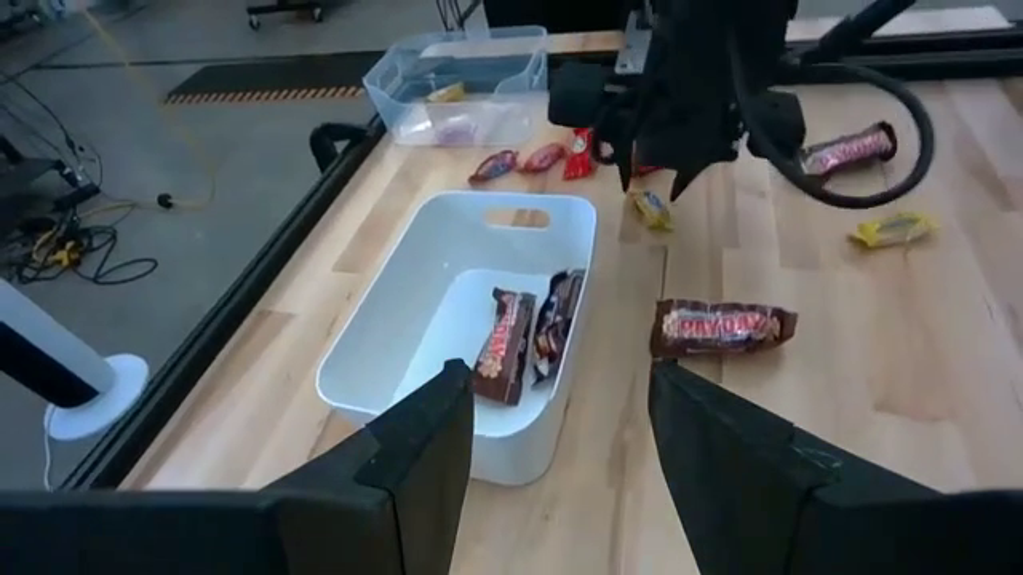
- Which one, the yellow candy at (x=897, y=230) or the dark brown candy bar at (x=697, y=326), is not the leftmost of the two?
- The yellow candy
- Quick one: tapping the dark brown candy bar to move it farther from the yellow candy at (x=897, y=230). left or right side, as seen in the image?
- Right
